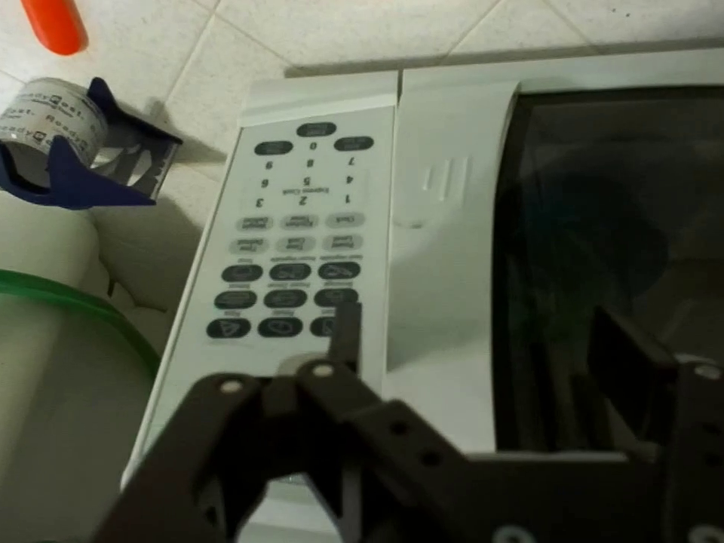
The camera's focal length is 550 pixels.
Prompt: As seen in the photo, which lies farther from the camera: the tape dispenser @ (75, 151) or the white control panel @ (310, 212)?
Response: The tape dispenser

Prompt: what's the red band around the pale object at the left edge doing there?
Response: The band on that pale object is green, not red, and its purpose isn't clear from the photo.

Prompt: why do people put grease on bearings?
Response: Grease reduces friction and wear between the moving parts and helps keep out dirt and moisture.

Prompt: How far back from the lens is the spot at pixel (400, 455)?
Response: 8.7 centimeters

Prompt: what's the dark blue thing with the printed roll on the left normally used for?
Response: It's normally used to dispense and cut packing tape.

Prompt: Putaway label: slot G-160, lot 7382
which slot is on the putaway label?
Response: Slot G-160

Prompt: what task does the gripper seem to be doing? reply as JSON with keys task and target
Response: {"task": "reaching toward or operating an appliance", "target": "microwave"}

